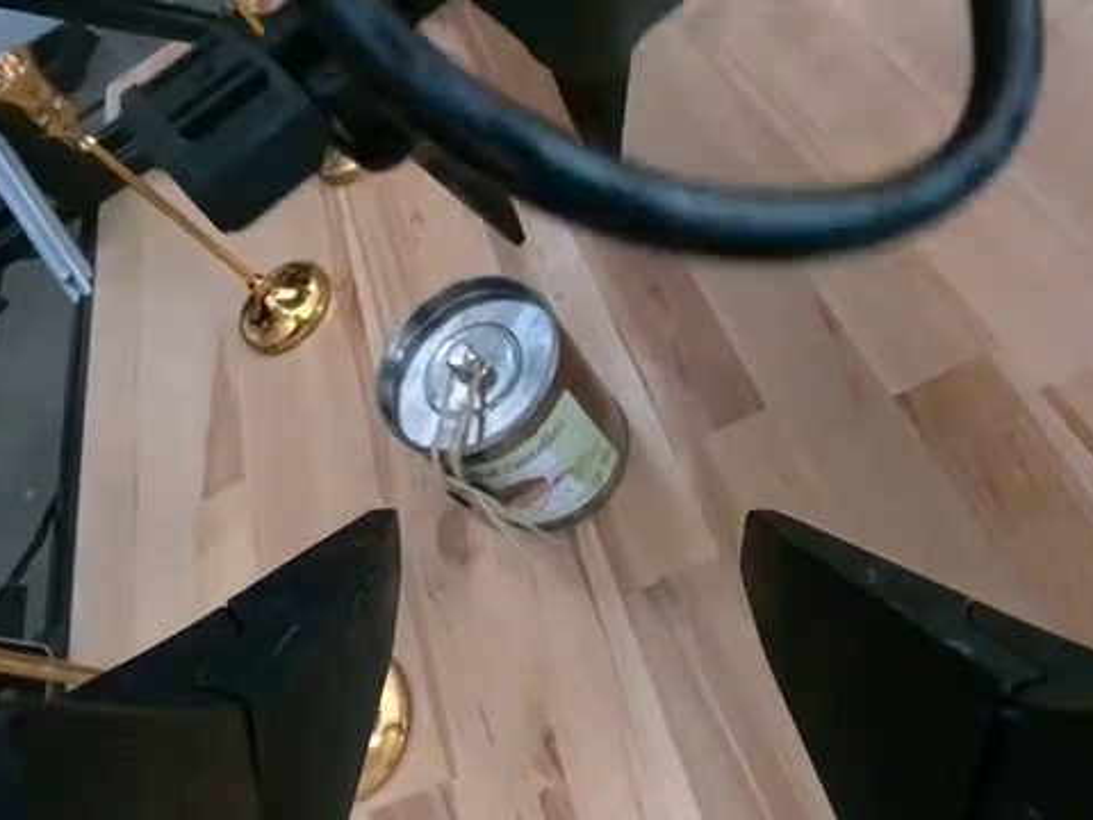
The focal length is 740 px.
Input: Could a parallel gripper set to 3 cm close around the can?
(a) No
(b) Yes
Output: a
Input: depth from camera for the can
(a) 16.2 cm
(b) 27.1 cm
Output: b
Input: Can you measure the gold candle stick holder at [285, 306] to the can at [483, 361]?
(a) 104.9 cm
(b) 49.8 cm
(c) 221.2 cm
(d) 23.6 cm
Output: d
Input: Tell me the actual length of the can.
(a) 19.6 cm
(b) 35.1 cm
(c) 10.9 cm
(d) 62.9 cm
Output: c
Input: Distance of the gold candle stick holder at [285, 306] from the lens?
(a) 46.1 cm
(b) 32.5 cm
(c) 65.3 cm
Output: a
